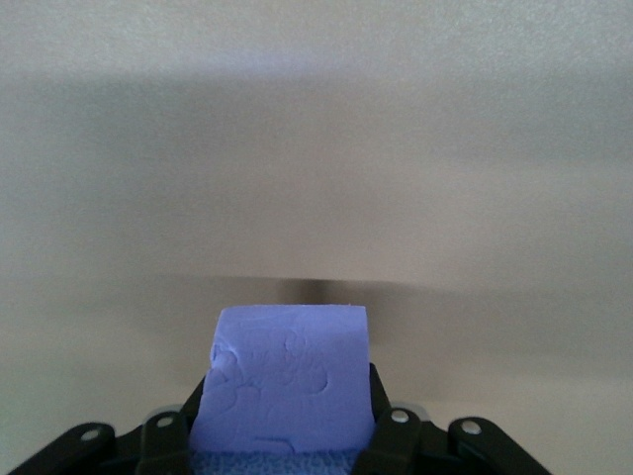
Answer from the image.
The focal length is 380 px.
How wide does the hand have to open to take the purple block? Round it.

Roughly 2 inches.

